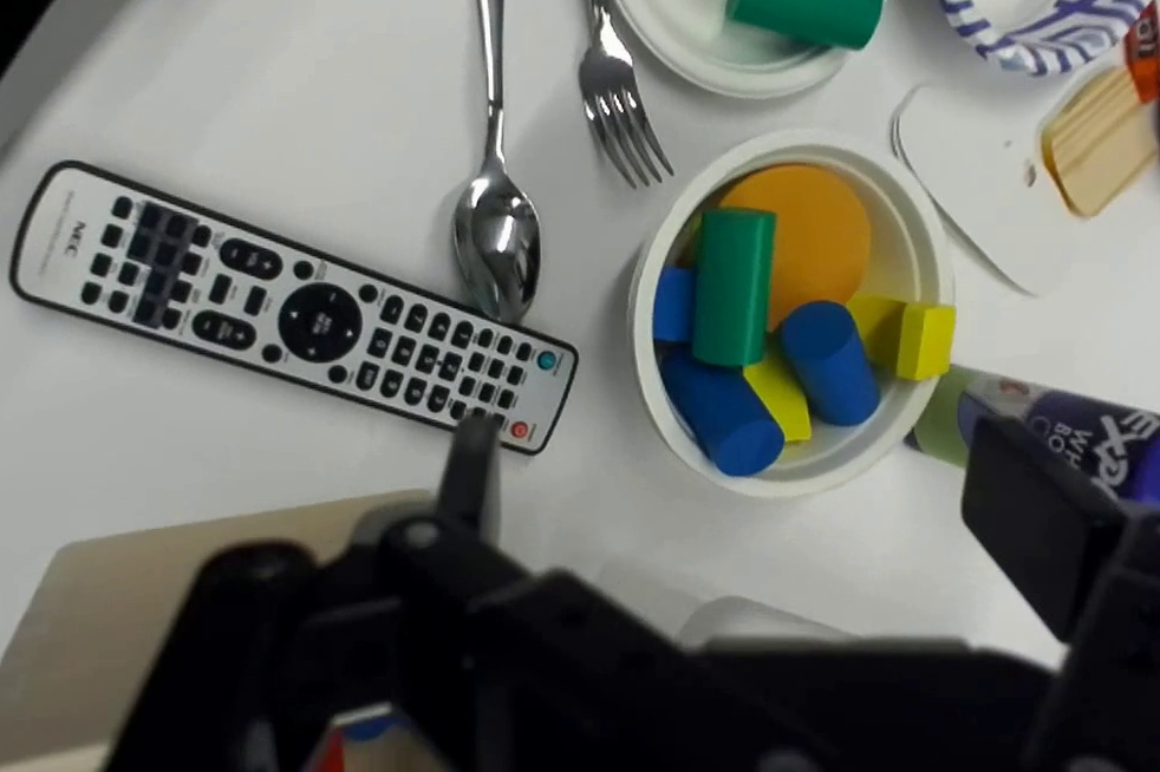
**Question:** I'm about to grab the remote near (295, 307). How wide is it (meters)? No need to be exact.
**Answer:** 0.05m.

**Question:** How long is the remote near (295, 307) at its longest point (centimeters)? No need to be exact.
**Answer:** 21cm.

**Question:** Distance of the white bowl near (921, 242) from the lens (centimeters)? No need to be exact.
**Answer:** 38cm.

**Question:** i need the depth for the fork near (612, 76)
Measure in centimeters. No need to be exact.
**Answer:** 37cm.

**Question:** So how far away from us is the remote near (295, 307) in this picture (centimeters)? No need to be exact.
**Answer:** 33cm.

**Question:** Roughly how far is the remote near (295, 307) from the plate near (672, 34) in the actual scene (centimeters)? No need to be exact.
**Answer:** 19cm.

